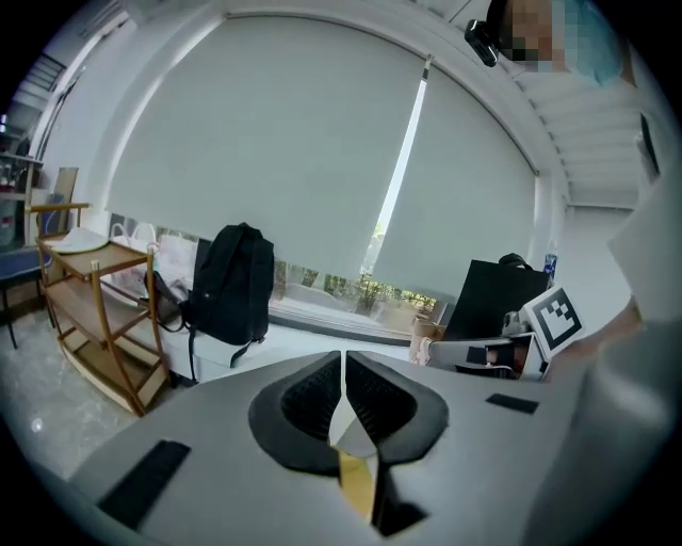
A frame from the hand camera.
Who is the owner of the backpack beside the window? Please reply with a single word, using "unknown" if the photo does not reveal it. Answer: Unknown
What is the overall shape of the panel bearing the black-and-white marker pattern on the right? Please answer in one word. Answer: Square
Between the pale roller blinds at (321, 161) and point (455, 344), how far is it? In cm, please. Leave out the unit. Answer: 82.5
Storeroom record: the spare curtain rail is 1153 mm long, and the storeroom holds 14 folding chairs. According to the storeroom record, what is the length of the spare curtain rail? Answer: The spare curtain rail is 1153 mm long.
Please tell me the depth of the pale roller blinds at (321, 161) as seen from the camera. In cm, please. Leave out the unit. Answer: 66.6
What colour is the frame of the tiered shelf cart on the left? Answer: Light wooden brown
